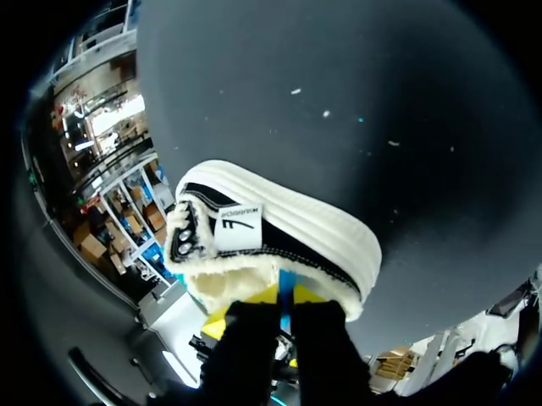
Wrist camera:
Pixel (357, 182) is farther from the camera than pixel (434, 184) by 0.032m.
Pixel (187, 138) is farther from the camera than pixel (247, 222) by 0.089m.
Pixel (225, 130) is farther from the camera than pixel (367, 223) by 0.037m.
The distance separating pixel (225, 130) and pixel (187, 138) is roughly 0.104m.
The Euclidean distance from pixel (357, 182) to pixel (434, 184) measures 0.046m.
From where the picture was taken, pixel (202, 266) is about 0.102m away.
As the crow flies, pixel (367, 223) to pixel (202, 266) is 0.110m.
